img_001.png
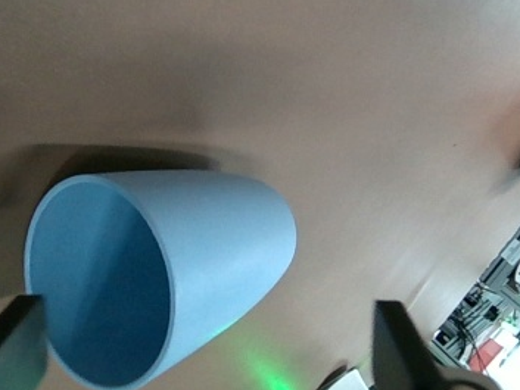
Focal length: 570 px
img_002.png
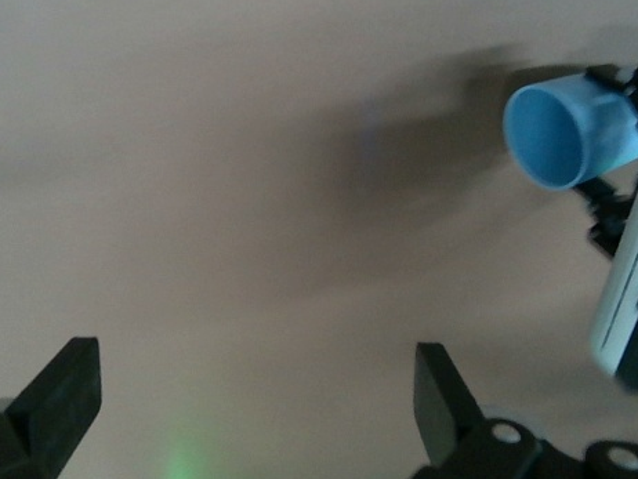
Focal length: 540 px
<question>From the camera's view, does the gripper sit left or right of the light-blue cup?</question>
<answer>left</answer>
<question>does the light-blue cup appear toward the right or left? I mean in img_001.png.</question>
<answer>left</answer>
